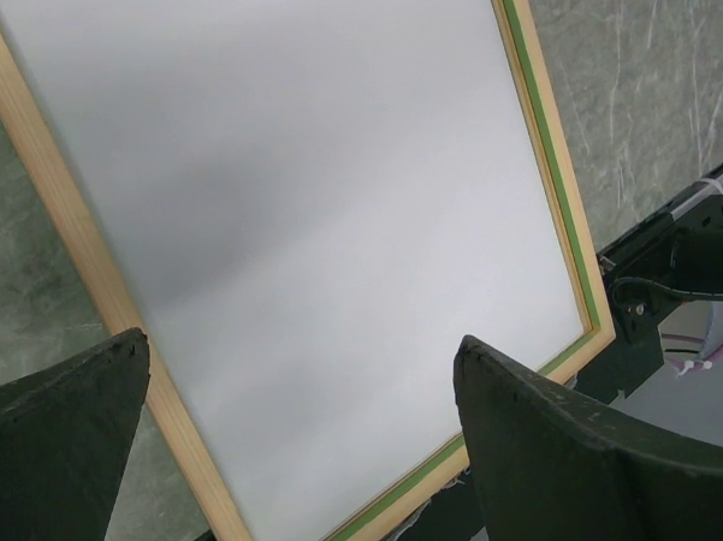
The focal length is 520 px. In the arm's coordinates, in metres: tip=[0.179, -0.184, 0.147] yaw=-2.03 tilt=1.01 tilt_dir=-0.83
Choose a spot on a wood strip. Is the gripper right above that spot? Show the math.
Wood strip: pixel (172, 409)
Going straight down, the gripper lands at: (179, 318)
Offset right in the image ~ -0.007 m
Offset up in the image ~ -0.042 m
Image right, in the arm's axes = (cos(yaw), sin(yaw)) = (cos(-2.03), sin(-2.03)) = (-0.443, -0.896)
Image up, in the arm's axes = (-sin(yaw), cos(yaw)) = (0.896, -0.443)
Move = offset right * image right + offset up * image up = -0.007 * (-0.443, -0.896) + (-0.042) * (0.896, -0.443) = (-0.035, 0.025) m
Goal = tip + move = (0.179, -0.184) + (-0.035, 0.025) = (0.144, -0.159) m
Length of the move = sqrt((-0.035)**2 + 0.025**2) = 0.043 m
Lined up (within 0.02 m)? 0.043 >= 0.02, so no
